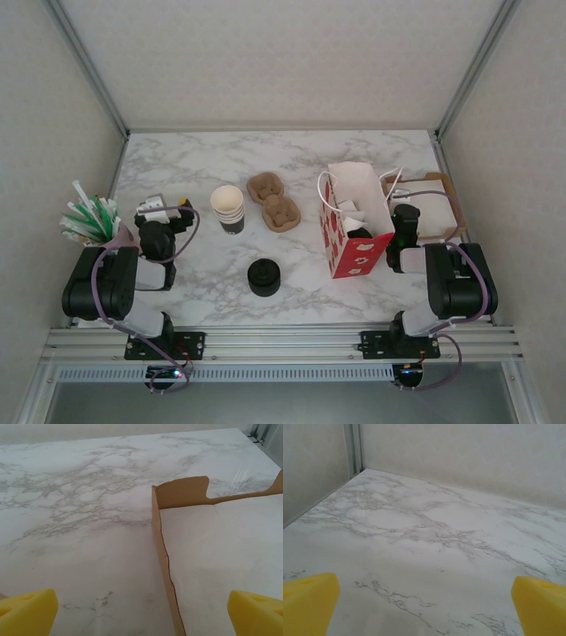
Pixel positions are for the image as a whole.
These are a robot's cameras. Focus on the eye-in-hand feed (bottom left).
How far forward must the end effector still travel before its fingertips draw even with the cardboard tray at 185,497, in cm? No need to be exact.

12 cm along the approach axis.

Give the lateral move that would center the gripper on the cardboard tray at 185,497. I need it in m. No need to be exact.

0.05 m to the right, approximately.

